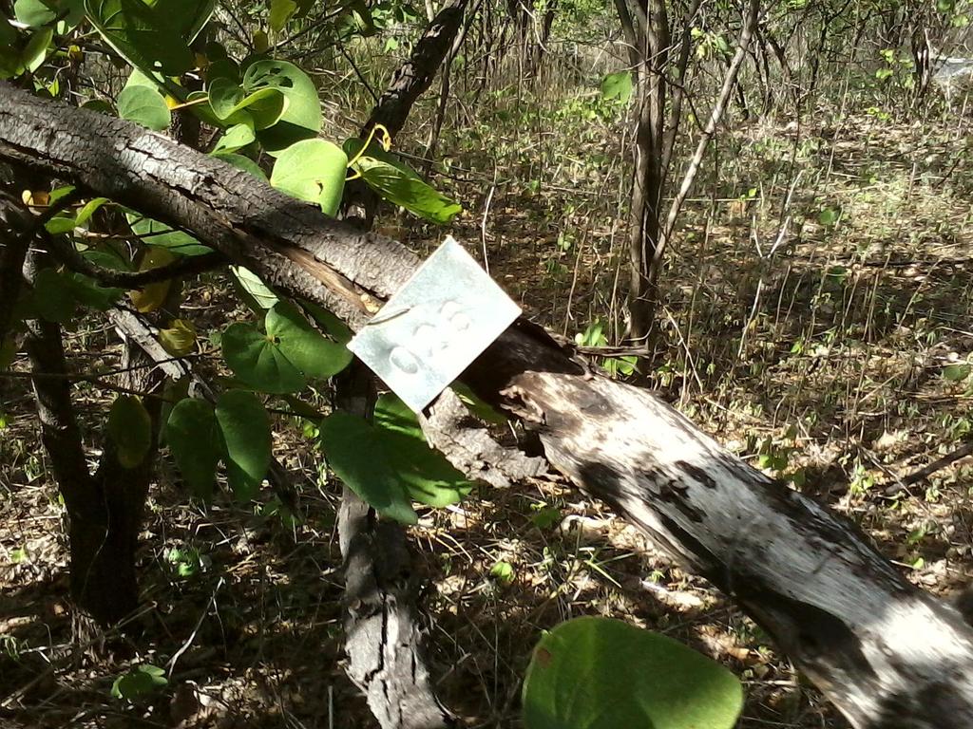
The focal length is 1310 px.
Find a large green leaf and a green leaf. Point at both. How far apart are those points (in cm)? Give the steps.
Large green leaf: pixel (390, 460), depth ~ 69.9 cm
Green leaf: pixel (281, 352), depth ~ 71.9 cm
Offset across the image ~ 8.4 cm
Depth offset = 71.9 - 69.9 = 2.0 cm
Distance = sqrt(offset across the image**2 + depth offset**2) = sqrt(8.4**2 + 2.0**2) = 8.6 cm
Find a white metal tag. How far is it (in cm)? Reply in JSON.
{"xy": [434, 325], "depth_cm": 63.4}
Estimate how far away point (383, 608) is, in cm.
84.3
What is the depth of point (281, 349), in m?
0.72
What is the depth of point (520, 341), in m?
0.64
